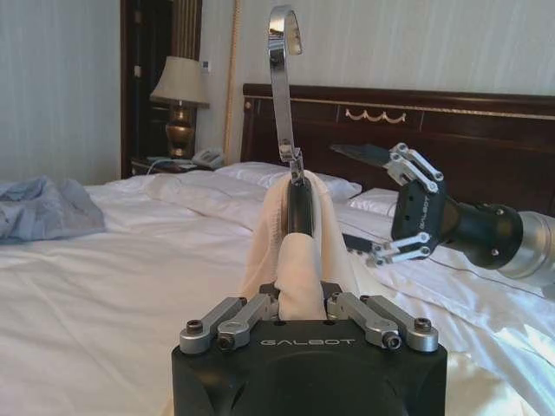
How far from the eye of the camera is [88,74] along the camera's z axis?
304.0cm

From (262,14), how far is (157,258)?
200.1 centimetres

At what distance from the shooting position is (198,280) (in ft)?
2.478

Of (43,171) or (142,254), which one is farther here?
(43,171)

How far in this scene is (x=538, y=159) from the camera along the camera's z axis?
1.464 m

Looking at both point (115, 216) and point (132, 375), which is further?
point (115, 216)

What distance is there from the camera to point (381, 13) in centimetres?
179.9

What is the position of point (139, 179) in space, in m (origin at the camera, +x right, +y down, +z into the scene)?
(-0.671, -0.158, 1.644)

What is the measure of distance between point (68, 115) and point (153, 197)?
2.183m

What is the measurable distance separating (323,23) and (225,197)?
1328 mm

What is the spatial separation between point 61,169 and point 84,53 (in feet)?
3.420

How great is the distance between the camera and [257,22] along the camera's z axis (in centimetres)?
226.1

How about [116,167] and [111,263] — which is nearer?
[111,263]

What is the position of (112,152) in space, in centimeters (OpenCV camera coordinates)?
(-165.1, -59.4, 338.6)

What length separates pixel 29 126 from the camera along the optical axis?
279.0cm

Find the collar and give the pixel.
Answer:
(295,259)

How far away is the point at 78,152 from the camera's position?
123.34 inches

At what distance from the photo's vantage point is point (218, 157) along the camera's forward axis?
241.6 cm
